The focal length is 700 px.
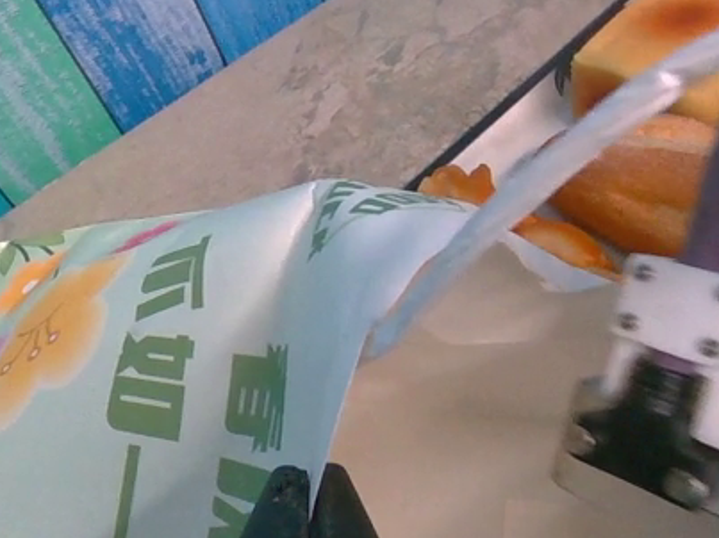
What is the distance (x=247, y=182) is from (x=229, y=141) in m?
0.046

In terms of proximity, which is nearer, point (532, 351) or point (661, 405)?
point (661, 405)

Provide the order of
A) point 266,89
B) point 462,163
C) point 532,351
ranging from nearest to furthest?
point 532,351 → point 462,163 → point 266,89

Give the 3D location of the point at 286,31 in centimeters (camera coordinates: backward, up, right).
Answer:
(-51.7, 17.9, -5.5)

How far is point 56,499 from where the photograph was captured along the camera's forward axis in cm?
14.4

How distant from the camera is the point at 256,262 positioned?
0.494 ft

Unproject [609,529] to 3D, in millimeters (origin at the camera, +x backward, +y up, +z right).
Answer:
(-173, -63, 60)

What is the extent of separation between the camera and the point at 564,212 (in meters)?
0.324

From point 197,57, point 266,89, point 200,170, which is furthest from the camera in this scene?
point 197,57

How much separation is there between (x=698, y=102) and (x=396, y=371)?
22.2 cm

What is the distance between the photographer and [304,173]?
1.365ft

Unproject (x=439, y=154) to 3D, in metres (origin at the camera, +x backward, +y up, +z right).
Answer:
(-0.397, 0.065, 0.045)

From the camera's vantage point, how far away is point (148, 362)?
15.1 centimetres

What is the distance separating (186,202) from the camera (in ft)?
1.396

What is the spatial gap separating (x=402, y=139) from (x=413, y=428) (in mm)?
272

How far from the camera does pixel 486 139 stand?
37.7 cm

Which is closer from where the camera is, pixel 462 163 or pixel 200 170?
pixel 462 163

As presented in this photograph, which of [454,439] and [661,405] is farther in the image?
[454,439]

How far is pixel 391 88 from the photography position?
445mm

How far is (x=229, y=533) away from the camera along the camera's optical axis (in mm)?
124

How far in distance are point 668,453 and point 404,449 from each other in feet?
0.192

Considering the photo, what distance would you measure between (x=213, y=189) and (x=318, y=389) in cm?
33.1
